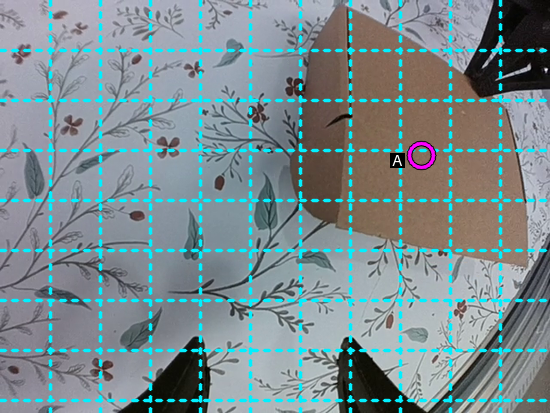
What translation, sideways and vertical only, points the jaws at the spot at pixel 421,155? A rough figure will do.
right by 8 centimeters, up by 5 centimeters
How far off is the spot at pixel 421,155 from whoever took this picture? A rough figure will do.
14 centimeters
